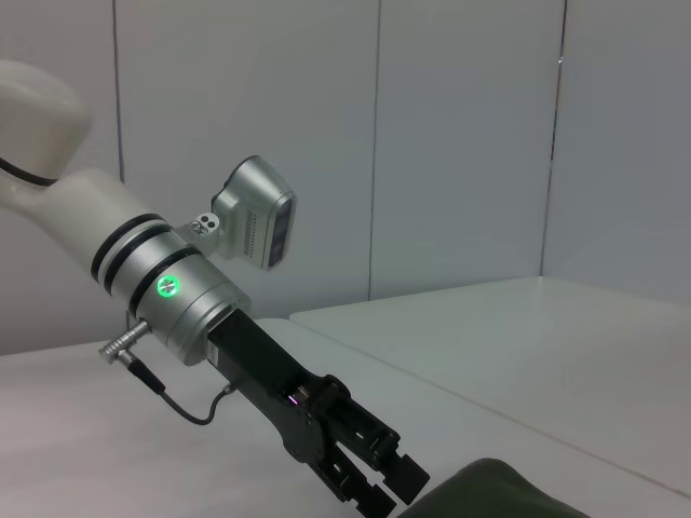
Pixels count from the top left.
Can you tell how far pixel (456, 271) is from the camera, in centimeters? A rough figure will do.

117 cm

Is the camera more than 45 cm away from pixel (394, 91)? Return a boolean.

true

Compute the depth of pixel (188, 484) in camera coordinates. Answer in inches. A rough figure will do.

19 in

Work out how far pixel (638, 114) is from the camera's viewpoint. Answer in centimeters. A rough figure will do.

109 cm

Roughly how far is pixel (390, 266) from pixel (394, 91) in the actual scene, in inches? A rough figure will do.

11 in

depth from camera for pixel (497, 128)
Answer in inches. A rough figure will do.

45 in

